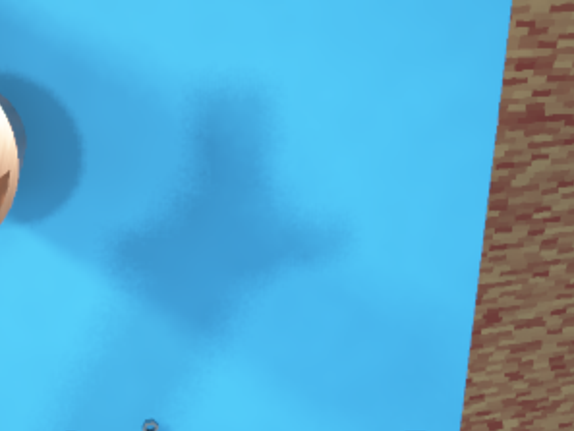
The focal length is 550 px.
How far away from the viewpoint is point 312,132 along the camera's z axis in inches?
13.42

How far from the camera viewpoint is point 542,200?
148.1cm

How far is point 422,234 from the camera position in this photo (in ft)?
1.237

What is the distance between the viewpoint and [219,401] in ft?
1.178

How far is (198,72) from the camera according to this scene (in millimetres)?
315

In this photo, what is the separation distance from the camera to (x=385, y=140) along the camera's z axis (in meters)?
0.356

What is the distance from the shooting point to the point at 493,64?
1.202 feet
